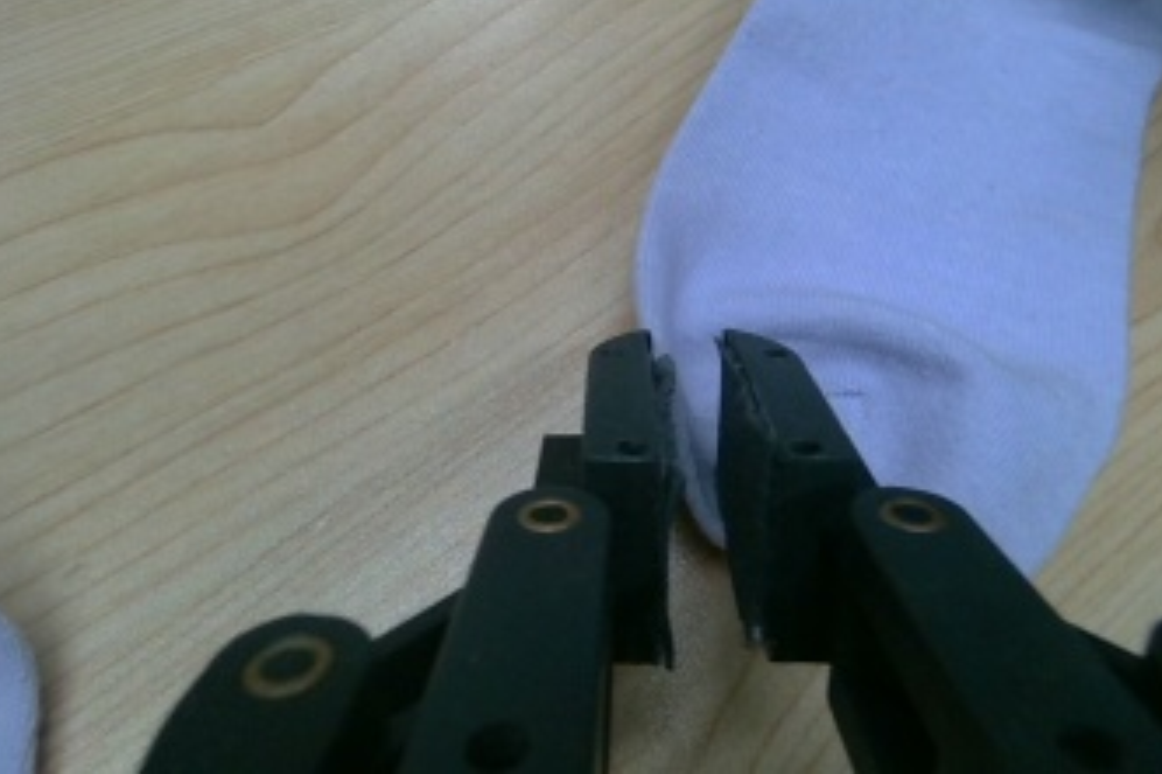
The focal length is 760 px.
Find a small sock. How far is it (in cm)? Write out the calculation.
Pixel: (890, 218)
Endpoints: (660, 178), (1123, 269)
Size in pixels = sqrt((1123 - 660)^2 + (269 - 178)^2) = 472 px
Actual size: about 7.7 cm
Distance from the camera = focal length * actual size / size in pixels = 760 * 7.7 / 472 = 12.4 cm
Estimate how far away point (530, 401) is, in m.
0.12
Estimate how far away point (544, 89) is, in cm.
14.7
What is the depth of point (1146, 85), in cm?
15.4
